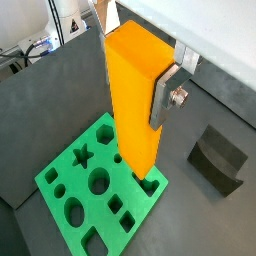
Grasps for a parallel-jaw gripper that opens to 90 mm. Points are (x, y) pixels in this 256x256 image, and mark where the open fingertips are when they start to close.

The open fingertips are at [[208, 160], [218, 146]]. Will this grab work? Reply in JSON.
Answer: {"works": false, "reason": "misses"}

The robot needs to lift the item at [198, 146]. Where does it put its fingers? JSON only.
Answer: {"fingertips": [[205, 179], [217, 165]]}

